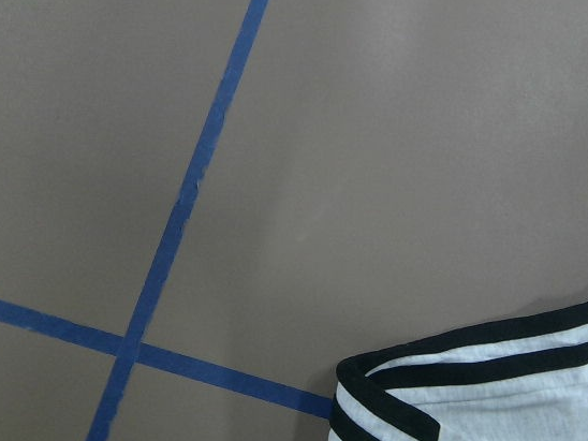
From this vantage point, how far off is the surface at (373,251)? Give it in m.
about 0.271 m
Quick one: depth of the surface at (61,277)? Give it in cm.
about 25.7 cm
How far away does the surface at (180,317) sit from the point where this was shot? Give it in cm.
about 25.6 cm
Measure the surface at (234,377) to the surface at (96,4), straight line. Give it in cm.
about 22.3 cm
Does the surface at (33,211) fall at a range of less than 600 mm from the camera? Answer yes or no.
yes
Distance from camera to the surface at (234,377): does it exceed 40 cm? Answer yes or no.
no
